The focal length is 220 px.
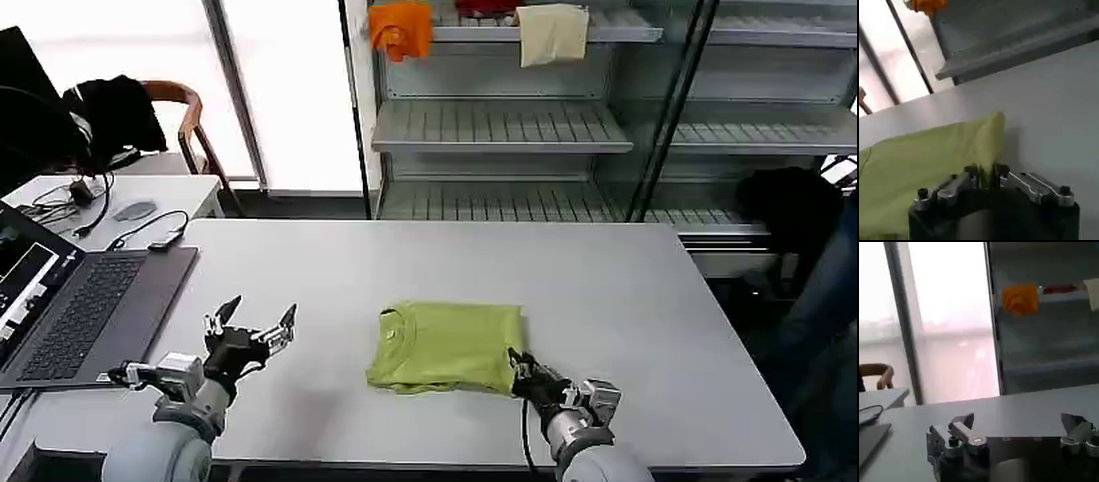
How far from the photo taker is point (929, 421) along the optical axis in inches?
20.74

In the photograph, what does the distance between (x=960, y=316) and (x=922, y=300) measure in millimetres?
312

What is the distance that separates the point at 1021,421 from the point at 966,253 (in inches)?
57.61

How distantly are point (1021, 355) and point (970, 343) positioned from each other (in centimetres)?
48.6

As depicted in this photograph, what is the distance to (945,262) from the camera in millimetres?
1622

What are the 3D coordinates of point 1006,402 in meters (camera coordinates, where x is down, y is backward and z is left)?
(0.108, -0.574, -0.076)

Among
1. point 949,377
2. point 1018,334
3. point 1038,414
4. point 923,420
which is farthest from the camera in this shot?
point 949,377

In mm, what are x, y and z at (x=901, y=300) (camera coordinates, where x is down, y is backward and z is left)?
(-461, -1714, 582)

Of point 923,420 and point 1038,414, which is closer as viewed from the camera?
point 1038,414

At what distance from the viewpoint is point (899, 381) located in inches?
74.06

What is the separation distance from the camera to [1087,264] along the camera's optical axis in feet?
4.529

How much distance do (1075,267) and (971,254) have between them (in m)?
0.740

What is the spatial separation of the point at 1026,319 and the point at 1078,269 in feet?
1.602

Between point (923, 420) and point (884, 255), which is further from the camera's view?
point (884, 255)

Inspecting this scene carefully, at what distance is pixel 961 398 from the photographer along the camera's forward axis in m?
1.833

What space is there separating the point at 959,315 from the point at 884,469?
1.419 m

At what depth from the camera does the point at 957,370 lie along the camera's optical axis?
1.791 metres

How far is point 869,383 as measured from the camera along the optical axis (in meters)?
1.859

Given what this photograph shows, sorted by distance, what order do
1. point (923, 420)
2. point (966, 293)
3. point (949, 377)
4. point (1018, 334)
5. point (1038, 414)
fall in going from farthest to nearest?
1. point (949, 377)
2. point (966, 293)
3. point (1018, 334)
4. point (923, 420)
5. point (1038, 414)

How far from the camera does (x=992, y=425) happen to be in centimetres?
46.4

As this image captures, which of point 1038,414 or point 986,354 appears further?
point 986,354

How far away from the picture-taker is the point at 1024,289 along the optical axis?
1.062 m

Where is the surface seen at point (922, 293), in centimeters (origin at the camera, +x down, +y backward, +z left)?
(-52.0, -169.3, 41.9)
